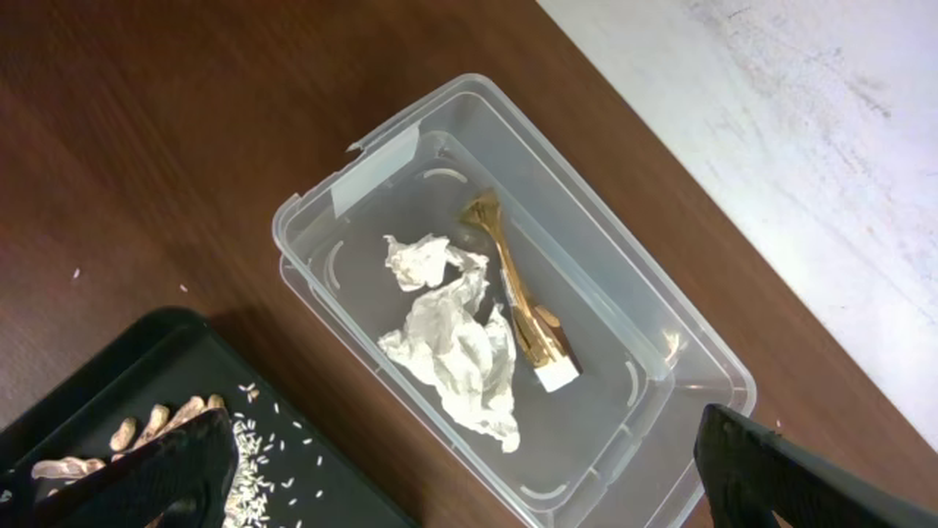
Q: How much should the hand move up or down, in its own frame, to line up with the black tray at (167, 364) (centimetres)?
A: 13.8 cm down.
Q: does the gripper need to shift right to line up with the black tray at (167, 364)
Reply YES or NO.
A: NO.
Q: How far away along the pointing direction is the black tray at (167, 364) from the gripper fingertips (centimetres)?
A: About 19.8 cm.
